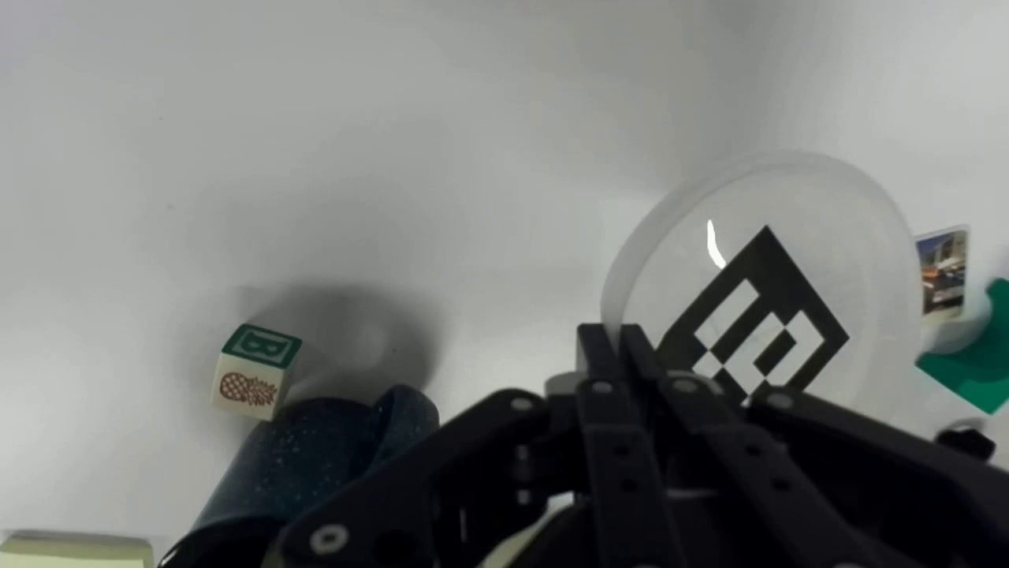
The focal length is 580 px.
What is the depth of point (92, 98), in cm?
24.1
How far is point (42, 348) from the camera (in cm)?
28.7
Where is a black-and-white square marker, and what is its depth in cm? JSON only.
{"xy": [752, 323], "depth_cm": 18.7}
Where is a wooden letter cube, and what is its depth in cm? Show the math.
Pixel: (252, 371)
Endpoints: (241, 414), (266, 329)
Size in the image = √((266 - 241)² + (414 - 329)²) = 89 px
True size ≈ 4.1 cm
Depth = focal length × true size / size in the image = 580 × 4.1 / 89 = 26.7 cm
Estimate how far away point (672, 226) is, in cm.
17.2
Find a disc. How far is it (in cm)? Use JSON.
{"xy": [835, 237], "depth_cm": 18.4}
